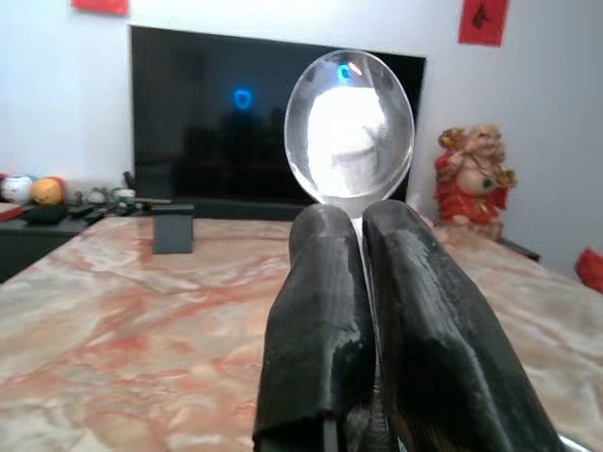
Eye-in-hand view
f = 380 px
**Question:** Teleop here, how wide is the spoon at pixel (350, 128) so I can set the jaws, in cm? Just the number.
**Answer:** 4.7

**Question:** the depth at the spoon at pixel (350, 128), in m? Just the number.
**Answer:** 0.118

